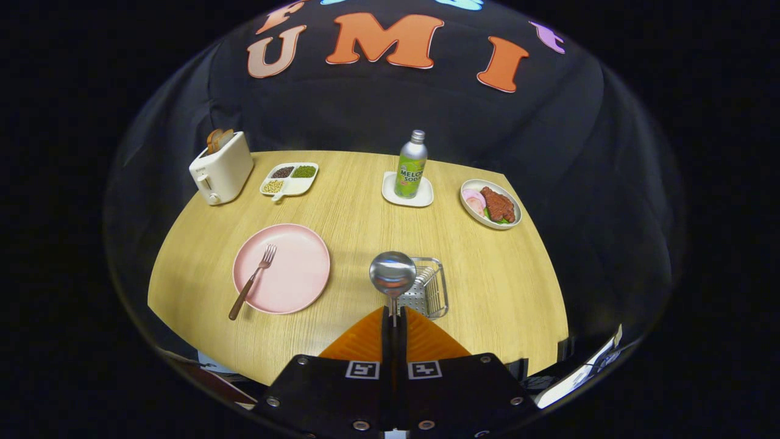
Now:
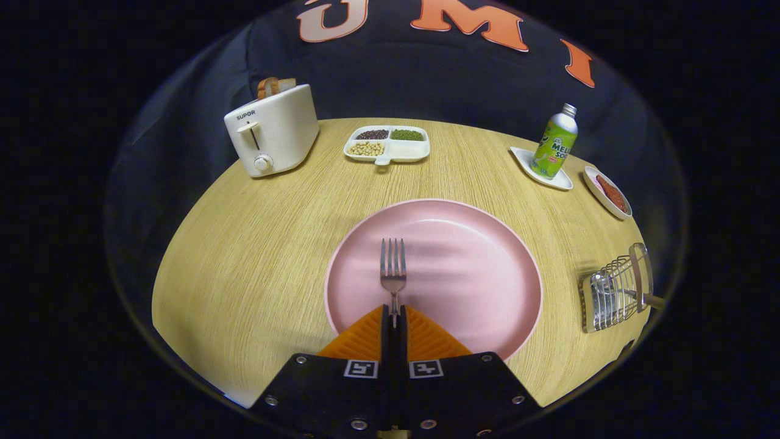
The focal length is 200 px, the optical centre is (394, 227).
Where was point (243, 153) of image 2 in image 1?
[202, 190]
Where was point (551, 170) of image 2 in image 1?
[406, 191]
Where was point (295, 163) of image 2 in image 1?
[233, 196]
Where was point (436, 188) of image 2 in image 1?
[304, 214]
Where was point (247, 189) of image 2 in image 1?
[206, 213]
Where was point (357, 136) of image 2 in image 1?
[272, 175]
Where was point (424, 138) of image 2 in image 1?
[314, 173]
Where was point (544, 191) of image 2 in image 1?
[394, 210]
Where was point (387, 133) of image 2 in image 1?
[292, 170]
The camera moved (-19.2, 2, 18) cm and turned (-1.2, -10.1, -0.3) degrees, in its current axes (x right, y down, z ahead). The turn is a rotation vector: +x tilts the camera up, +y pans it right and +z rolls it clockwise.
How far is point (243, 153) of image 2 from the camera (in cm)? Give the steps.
Same point in image 1: (202, 190)
Lens distortion: too large to triangulate
Estimated depth ≈ 24.4 cm
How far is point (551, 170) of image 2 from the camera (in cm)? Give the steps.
Same point in image 1: (406, 191)
Lens distortion: too large to triangulate
Estimated depth ≈ 28.6 cm
